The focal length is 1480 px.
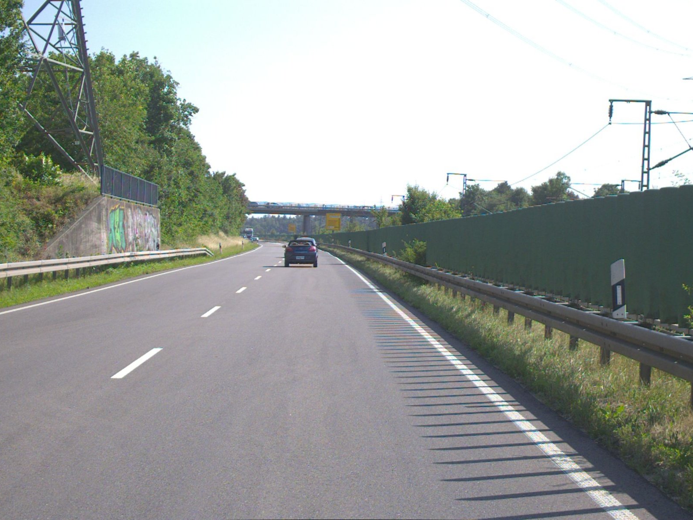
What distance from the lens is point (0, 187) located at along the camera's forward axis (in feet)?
151

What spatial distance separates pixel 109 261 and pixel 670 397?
112 feet

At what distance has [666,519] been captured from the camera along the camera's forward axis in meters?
8.17

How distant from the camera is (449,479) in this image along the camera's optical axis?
954cm

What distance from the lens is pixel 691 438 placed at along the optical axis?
10.9 meters

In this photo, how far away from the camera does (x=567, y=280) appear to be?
771 inches

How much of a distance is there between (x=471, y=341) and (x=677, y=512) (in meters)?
13.4

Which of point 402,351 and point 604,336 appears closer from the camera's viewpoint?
point 604,336

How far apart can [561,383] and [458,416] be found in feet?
8.03

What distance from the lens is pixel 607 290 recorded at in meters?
16.4

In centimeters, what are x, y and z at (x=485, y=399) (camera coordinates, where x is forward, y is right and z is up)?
(1415, 133, -132)

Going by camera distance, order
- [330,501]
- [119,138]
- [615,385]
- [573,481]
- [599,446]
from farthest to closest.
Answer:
[119,138] → [615,385] → [599,446] → [573,481] → [330,501]

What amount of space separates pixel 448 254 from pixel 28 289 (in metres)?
11.0

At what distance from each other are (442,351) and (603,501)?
11.0m

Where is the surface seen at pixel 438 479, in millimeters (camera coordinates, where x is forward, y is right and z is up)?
(9490, 585, -1396)

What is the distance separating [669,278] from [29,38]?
3776 centimetres

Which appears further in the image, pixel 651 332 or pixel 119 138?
pixel 119 138

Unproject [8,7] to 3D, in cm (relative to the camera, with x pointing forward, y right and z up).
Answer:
(4758, -1086, 806)

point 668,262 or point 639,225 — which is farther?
point 639,225

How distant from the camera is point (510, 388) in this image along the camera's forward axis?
15215mm

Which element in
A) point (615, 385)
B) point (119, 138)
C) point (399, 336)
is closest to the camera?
point (615, 385)

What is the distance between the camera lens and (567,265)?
19.3 metres

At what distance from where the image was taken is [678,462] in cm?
1002
